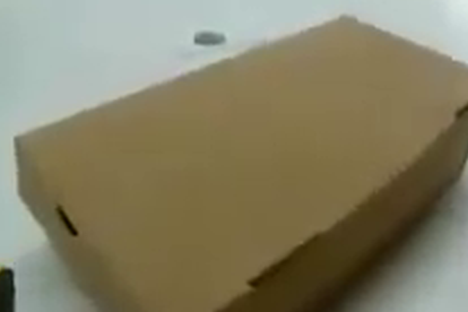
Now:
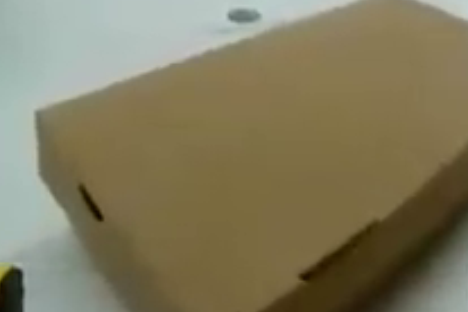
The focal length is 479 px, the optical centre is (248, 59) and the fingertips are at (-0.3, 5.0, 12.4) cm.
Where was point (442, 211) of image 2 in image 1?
[389, 223]
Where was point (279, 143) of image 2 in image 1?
[237, 164]
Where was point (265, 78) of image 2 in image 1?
[230, 101]
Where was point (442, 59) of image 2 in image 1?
[392, 83]
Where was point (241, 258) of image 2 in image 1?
[205, 269]
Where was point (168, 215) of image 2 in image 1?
[136, 231]
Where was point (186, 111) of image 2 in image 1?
[153, 136]
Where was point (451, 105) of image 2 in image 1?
[399, 124]
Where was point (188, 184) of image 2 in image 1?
[154, 203]
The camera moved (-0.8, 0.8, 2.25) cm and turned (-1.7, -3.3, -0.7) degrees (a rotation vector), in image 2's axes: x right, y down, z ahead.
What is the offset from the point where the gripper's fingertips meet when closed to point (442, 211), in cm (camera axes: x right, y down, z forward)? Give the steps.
Same point in image 1: (389, 223)
Lens distortion: too large to triangulate
Depth ≈ 23.8 cm
Right of the camera ≈ 10.6 cm
Down from the camera ≈ 8.4 cm
From the fingertips = (right, down, depth) − fingertips = (10.6, 8.4, 23.8) − (-0.3, 5.0, 12.4) = (10.9, 3.4, 11.4) cm
Between the fingers? no
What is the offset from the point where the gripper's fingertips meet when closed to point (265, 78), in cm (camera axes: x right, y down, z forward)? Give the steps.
Same point in image 1: (230, 101)
Lens distortion: small
With the camera's turn undone = (230, 101) rotated by (1.7, 3.3, 0.7) degrees = (257, 87)
Parallax in y = 87 − 78 = 9 px, too small to triangulate
Depth ≈ 26.2 cm
Right of the camera = (x − centre x) × depth ÷ focal length = (265 − 248) × 26.2 ÷ 479 = 0.9 cm
Down from the camera = (y − centre y) × depth ÷ focal length = (78 − 59) × 26.2 ÷ 479 = 1.0 cm
From the fingertips = (right, down, depth) − fingertips = (0.9, 1.0, 26.2) − (-0.3, 5.0, 12.4) = (1.2, -4.0, 13.8) cm
Between the fingers? no
